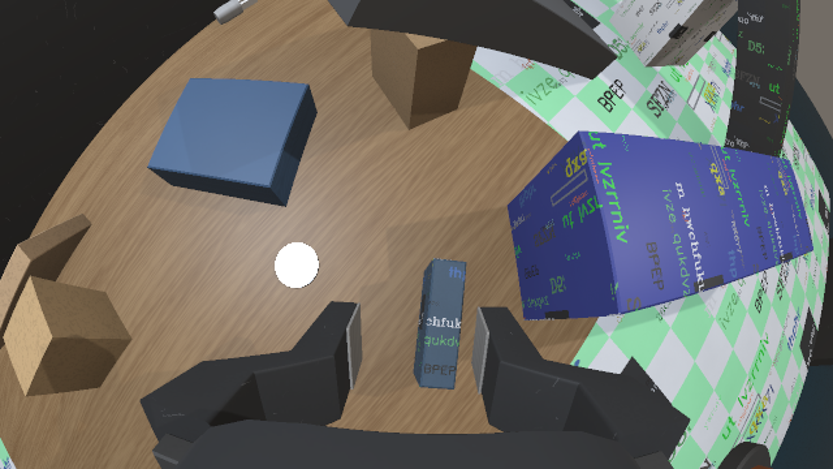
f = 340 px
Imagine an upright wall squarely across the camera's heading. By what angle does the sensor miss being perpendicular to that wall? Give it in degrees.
15
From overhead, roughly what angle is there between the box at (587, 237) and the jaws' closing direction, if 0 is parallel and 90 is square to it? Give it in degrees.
7
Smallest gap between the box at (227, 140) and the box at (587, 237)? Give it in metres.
0.119
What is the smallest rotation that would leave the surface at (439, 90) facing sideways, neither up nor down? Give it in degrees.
0
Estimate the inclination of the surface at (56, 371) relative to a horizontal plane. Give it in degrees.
90
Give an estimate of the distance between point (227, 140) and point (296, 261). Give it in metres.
0.074
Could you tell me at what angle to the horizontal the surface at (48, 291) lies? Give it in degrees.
90
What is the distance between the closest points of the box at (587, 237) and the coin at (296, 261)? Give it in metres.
0.104
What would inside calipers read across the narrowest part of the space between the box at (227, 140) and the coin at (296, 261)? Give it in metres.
0.021
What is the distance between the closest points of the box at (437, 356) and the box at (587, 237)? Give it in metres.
0.037
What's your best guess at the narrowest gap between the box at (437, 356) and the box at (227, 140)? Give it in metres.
0.082
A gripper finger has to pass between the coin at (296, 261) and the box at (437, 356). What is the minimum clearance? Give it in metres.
0.054
